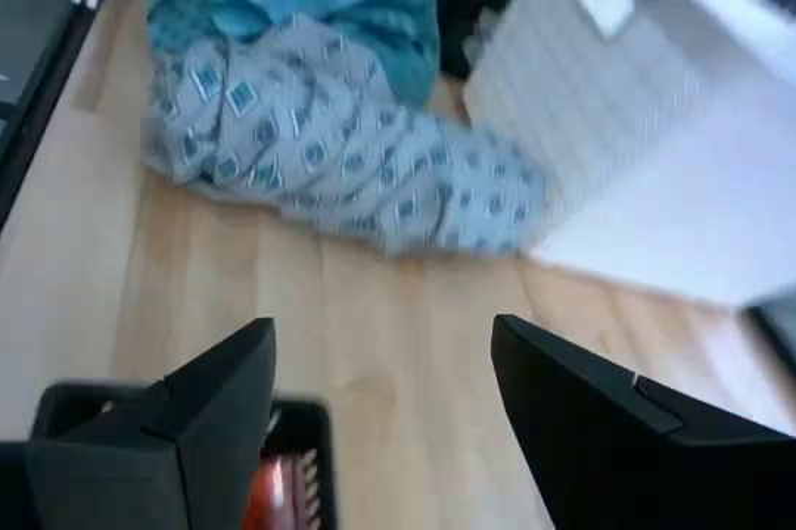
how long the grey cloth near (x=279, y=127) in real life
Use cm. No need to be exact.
It measures roughly 29 centimetres.
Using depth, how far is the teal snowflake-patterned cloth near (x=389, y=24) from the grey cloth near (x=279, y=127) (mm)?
Looks like 205 millimetres.
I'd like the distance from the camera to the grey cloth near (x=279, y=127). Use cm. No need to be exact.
That's 28 centimetres.
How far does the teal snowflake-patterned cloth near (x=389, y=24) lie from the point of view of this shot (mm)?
Somewhere near 420 millimetres.
